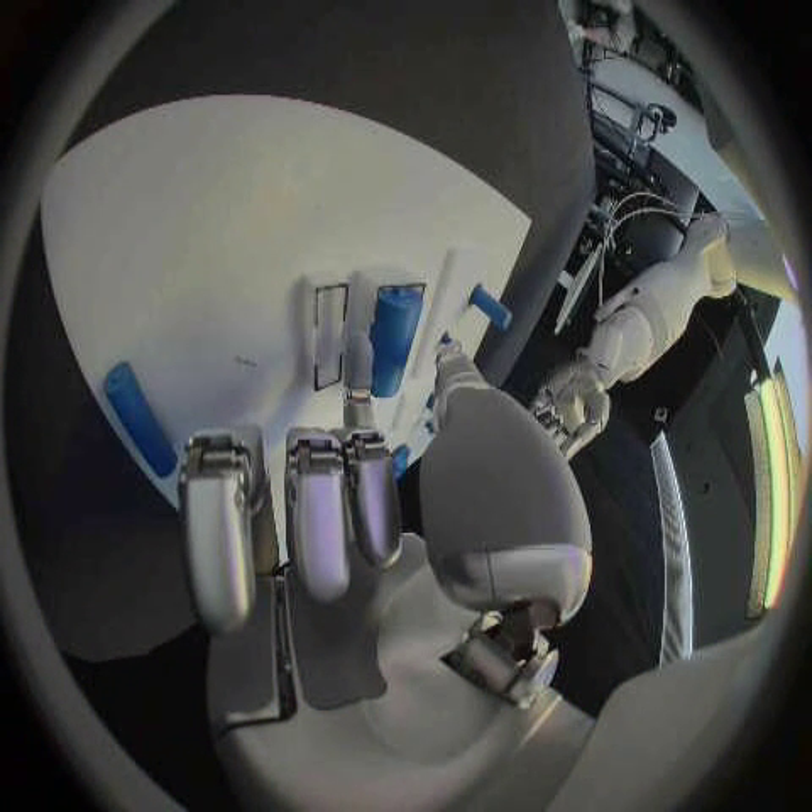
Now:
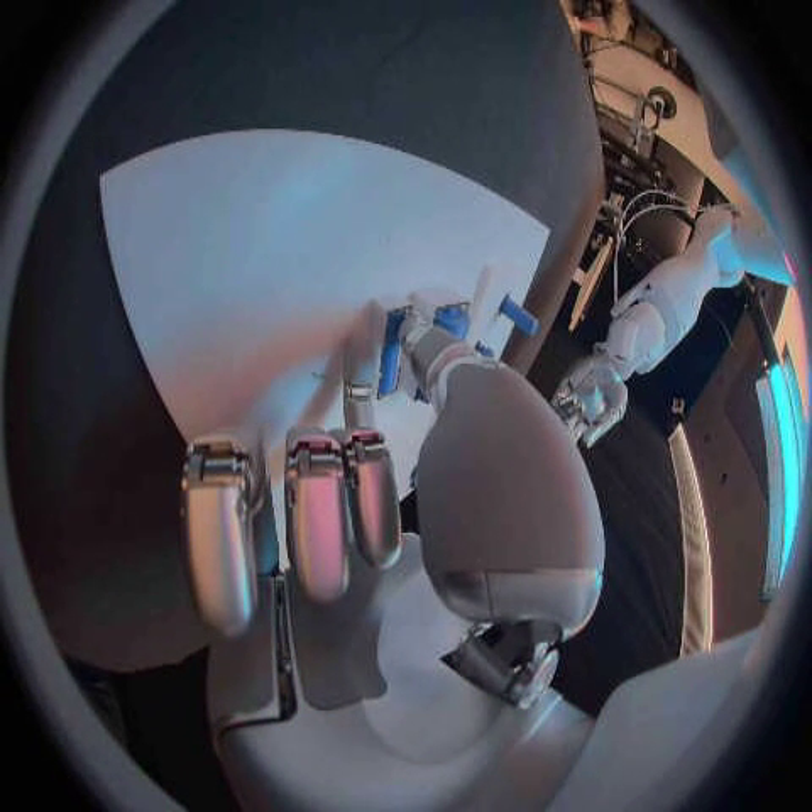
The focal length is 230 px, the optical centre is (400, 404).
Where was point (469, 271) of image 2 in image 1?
[431, 252]
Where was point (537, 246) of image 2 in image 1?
[516, 237]
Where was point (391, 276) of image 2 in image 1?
[328, 250]
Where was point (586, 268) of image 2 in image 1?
[573, 272]
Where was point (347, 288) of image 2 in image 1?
[273, 262]
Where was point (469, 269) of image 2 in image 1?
[431, 250]
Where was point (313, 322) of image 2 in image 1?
[234, 300]
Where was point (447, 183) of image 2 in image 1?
[399, 148]
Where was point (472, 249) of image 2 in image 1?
[435, 227]
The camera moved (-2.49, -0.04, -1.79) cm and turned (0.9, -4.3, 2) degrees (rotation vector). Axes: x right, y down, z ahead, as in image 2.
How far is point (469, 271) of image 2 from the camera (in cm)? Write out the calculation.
Match in image 1: (431, 252)
Lens distortion: too large to triangulate
Estimated depth ≈ 16.9 cm
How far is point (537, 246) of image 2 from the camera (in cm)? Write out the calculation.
Match in image 1: (516, 237)
Lens distortion: too large to triangulate
Estimated depth ≈ 23.4 cm
